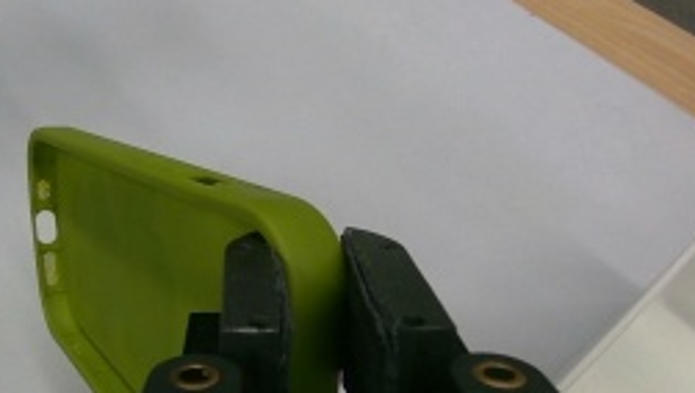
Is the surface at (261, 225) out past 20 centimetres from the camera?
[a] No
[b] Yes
a
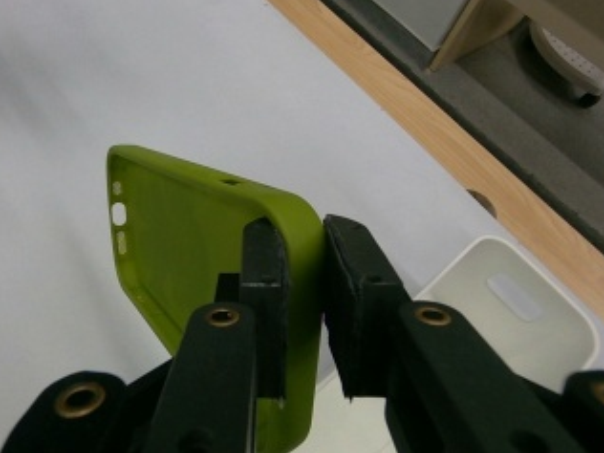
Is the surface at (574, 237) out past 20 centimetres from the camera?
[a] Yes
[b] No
a
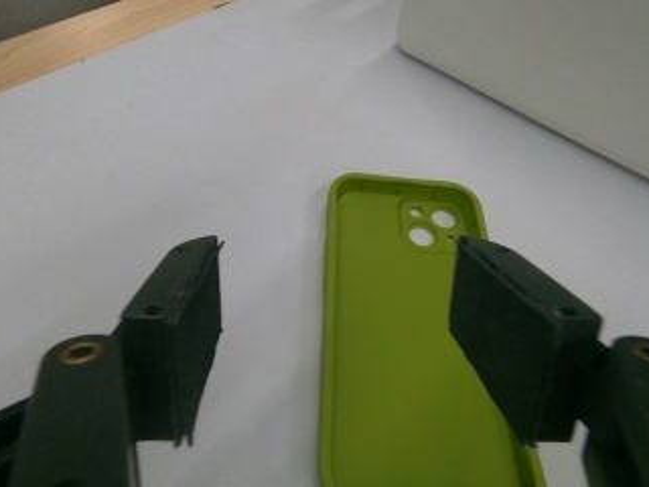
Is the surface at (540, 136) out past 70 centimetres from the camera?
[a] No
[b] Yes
a
